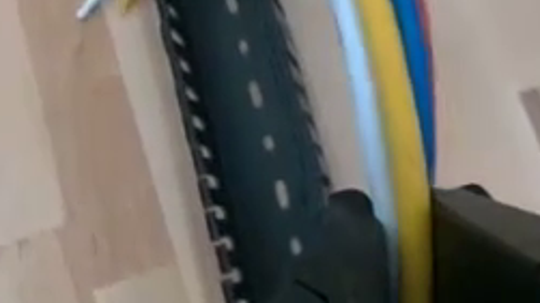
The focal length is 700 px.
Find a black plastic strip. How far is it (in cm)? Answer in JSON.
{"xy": [226, 37], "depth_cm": 34.6}
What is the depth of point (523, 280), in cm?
6.6
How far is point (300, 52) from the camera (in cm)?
34.4
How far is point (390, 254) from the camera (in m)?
0.089
